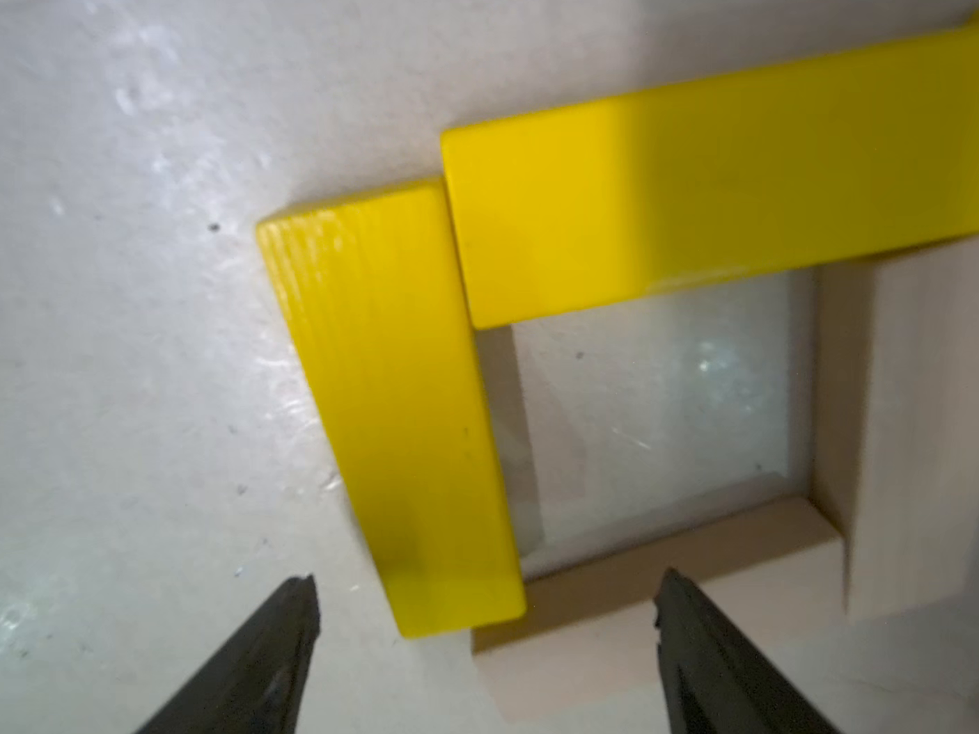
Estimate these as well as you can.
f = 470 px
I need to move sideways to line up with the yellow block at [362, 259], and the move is 21 millimeters to the left.
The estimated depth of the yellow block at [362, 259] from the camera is 76 millimeters.
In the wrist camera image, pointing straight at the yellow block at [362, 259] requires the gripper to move up.
